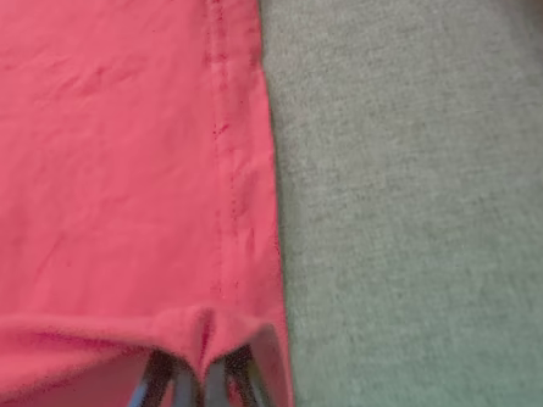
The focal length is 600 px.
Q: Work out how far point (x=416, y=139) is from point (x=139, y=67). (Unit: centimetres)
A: Roughly 8.9 cm.
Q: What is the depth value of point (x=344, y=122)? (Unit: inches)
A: 7.0 in or so.
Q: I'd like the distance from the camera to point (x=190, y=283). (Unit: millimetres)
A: Roughly 156 mm.
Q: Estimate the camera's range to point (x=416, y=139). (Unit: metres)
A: It's 0.171 m away.
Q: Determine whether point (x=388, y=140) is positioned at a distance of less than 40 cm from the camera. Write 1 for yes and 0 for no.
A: 1
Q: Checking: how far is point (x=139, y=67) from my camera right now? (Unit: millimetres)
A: Approximately 197 mm.
